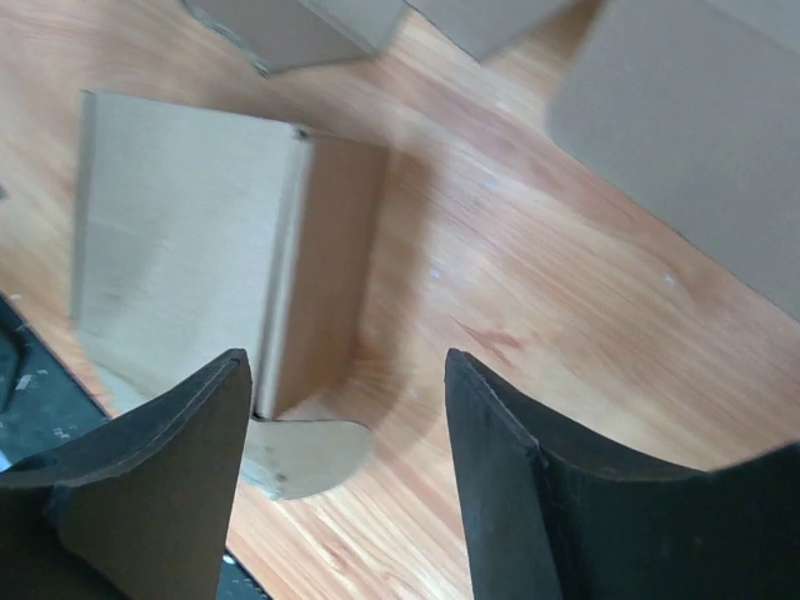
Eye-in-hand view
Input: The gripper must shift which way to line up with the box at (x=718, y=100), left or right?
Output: right
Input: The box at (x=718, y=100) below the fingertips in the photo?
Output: no
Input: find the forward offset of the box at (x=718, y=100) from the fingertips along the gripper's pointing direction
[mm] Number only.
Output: 59
